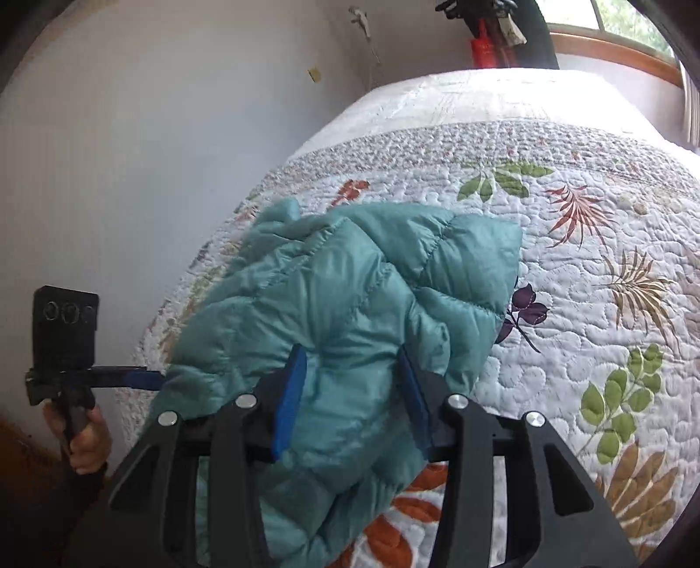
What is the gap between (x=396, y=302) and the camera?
0.142 metres

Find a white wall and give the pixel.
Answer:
[131, 153]

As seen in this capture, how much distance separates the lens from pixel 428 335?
130 mm

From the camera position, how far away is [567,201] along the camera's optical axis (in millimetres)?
229

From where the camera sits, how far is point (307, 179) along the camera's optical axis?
0.555m

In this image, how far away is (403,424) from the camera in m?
0.110

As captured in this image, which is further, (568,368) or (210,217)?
(210,217)

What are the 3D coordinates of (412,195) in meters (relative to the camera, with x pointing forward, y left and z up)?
(0.355, -0.084, 0.128)

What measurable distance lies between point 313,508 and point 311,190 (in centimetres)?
51.4

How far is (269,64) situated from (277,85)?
13.1 cm

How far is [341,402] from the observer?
0.368 ft

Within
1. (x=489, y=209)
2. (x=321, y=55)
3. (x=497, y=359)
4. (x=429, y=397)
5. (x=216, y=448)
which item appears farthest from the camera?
(x=321, y=55)

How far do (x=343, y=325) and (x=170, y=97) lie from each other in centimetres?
113.4

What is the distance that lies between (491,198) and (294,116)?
4.001 feet

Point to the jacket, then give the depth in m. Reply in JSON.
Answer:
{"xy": [359, 315], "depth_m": 0.141}

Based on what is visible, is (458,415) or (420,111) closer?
(458,415)

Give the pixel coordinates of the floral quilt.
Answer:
(591, 271)

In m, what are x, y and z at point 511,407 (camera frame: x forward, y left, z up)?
(0.152, -0.112, -0.085)

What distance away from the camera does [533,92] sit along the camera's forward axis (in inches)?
17.39

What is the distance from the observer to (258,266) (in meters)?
0.187
